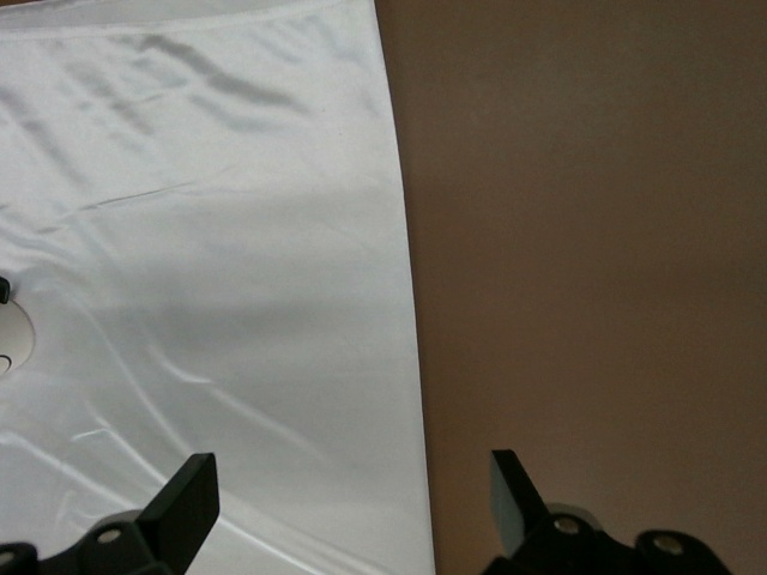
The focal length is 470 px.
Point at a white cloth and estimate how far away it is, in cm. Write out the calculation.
Pixel: (204, 238)
Edge pixels: (16, 287), (410, 287)
Apparent span = 410 - 16 = 394 px
Physical span ~ 39.9 cm
Distance from the camera = focal length * physical span / apparent span = 470 * 39.9 / 394 = 47.6 cm
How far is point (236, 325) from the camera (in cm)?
46.4
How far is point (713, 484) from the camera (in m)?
0.483
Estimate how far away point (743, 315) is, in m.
0.433
